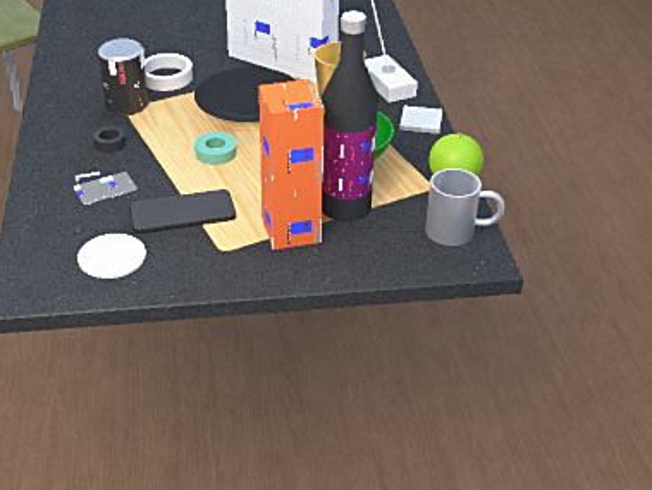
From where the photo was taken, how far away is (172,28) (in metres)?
1.887

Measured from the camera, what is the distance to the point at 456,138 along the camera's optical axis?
4.777 feet

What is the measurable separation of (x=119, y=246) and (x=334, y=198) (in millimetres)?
311

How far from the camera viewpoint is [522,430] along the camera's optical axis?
227.1cm

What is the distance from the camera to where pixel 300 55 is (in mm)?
1709

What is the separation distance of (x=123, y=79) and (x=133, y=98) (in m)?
0.040

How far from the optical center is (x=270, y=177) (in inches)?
50.74

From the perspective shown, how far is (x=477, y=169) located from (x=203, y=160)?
0.418 m

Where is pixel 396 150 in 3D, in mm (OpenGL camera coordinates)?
(111, 151, -1561)

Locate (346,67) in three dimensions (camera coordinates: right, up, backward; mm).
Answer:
(27, 232, -1281)

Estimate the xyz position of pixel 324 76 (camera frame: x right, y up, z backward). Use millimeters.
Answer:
(-3, 269, -1560)

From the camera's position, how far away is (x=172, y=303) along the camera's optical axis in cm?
126.6

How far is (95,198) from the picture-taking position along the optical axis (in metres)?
1.443

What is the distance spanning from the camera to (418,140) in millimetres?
1586

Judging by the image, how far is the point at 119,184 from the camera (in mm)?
1472
